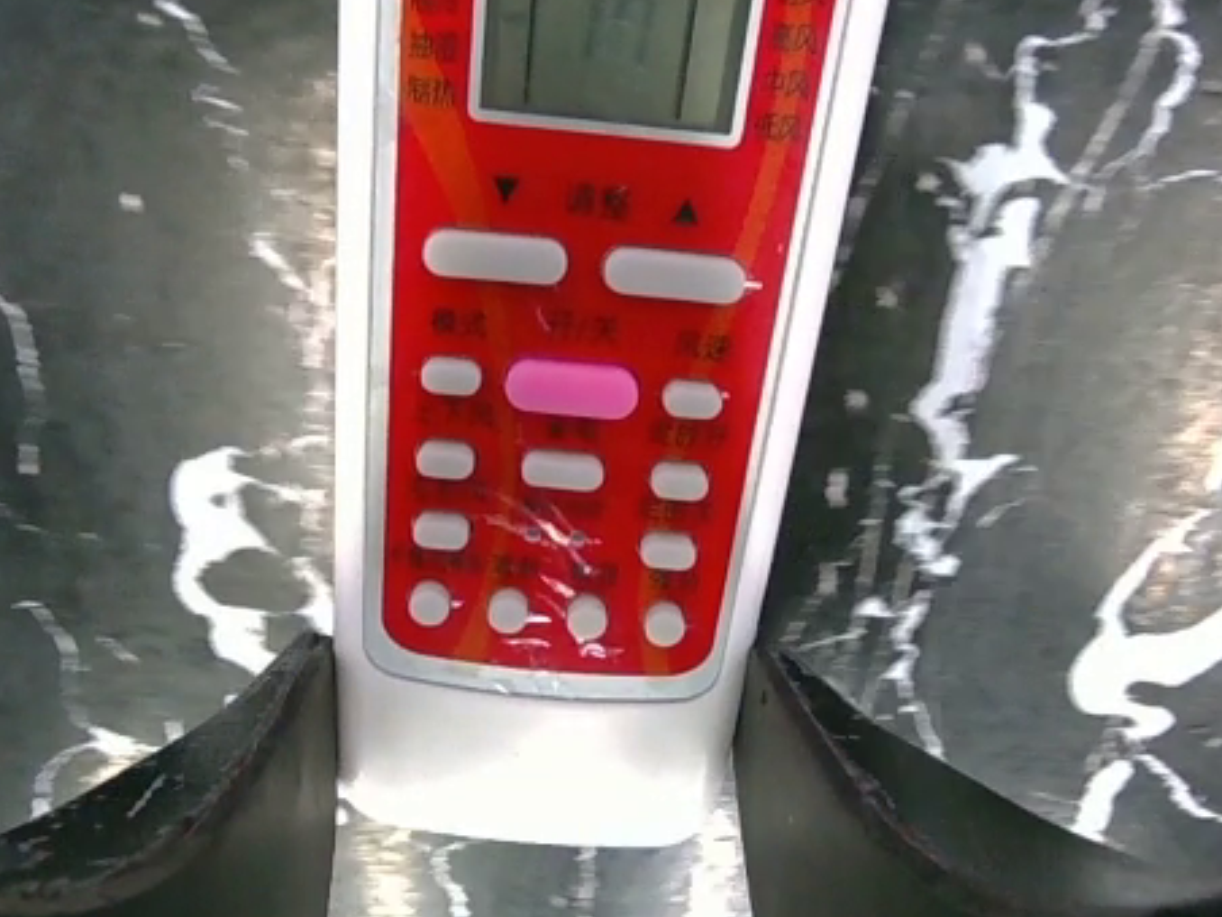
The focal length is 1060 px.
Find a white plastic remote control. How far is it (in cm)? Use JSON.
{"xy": [609, 66], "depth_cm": 10.2}
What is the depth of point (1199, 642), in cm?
14.5
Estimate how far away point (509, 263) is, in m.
0.11
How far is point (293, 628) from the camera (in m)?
0.16
